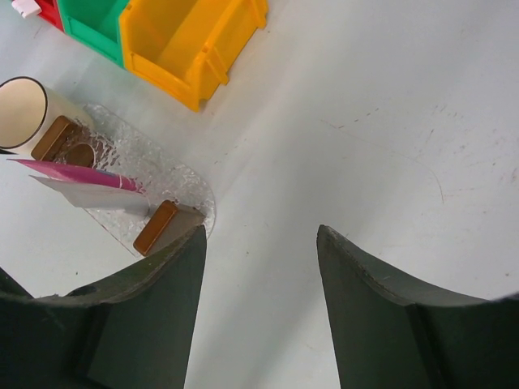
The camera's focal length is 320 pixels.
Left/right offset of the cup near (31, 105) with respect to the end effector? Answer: 28.8 centimeters to the left
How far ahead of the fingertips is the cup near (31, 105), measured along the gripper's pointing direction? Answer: 25.3 centimeters
